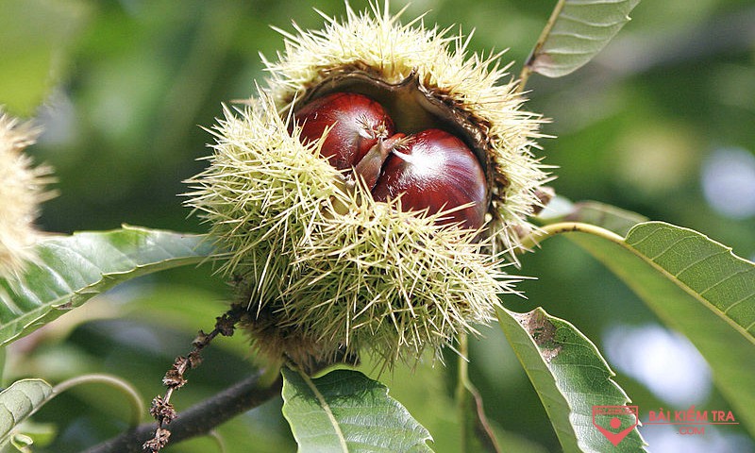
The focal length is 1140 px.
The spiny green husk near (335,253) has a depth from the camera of 24.2 cm.
